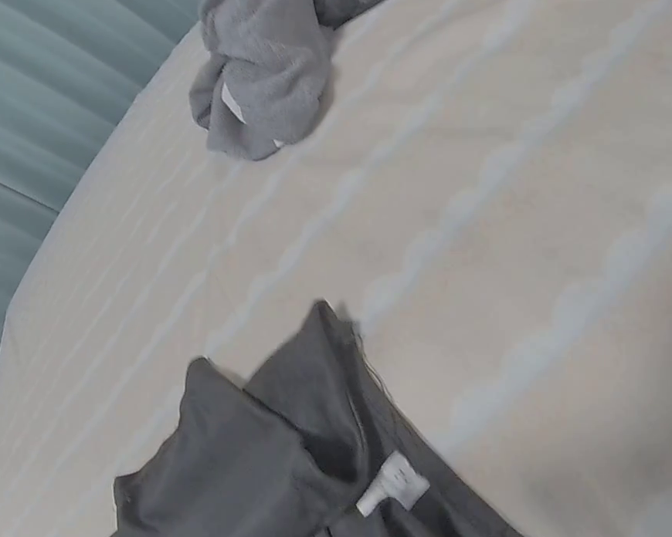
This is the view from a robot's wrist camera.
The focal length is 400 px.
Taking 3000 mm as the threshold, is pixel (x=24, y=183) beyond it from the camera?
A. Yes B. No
B.
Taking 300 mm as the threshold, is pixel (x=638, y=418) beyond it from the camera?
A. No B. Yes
A.
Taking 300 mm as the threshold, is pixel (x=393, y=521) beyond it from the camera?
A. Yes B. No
B.
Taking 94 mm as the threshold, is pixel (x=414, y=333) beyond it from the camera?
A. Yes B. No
A.
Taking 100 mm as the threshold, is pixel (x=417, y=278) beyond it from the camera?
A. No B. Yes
B.
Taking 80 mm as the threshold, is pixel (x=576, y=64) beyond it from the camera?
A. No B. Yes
B.
